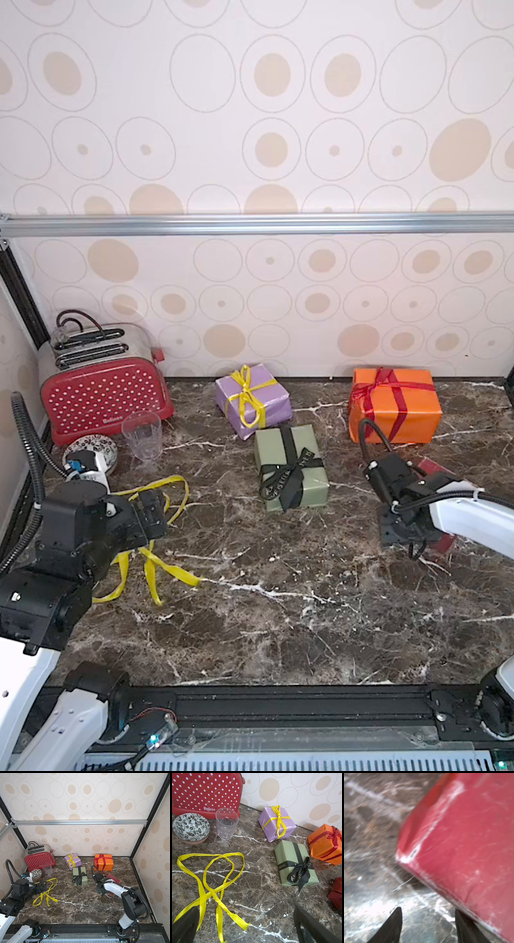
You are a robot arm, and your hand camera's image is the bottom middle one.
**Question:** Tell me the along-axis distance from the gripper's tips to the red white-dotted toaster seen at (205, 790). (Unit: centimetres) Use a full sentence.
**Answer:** The forward offset of the red white-dotted toaster seen at (205, 790) from the gripper's fingertips along the gripper's pointing direction is 32.5 centimetres.

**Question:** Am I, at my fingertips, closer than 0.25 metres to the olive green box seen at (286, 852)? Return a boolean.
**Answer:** false

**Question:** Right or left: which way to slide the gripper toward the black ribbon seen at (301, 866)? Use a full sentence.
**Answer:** The black ribbon seen at (301, 866) is positioned to the gripper's right.

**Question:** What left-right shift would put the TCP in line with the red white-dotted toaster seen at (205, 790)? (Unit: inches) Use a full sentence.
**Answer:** The side offset from the fingertips to the red white-dotted toaster seen at (205, 790) works out to 5.4 inches to the left.

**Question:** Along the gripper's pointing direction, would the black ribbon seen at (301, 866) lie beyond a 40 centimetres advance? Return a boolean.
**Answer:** false

